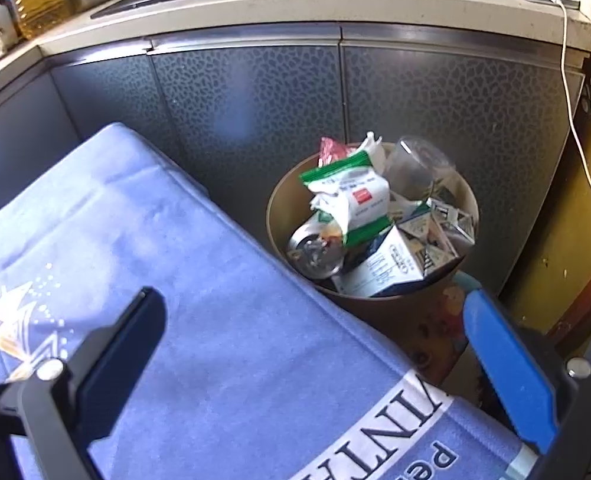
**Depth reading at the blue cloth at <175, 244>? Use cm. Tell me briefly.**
The depth is 29.0cm.

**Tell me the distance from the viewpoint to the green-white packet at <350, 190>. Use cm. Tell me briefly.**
The depth is 29.3cm.

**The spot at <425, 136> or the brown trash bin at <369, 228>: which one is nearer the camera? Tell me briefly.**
Pretty sure it's the brown trash bin at <369, 228>.

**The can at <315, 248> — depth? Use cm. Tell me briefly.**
The depth is 30.9cm.

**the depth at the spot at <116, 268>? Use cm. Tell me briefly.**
That's 27.6cm.

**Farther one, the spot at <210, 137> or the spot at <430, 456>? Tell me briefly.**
the spot at <210, 137>

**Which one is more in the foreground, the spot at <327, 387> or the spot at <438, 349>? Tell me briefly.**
Pretty sure it's the spot at <327, 387>.

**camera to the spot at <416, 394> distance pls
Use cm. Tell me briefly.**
Looks like 20.1cm.

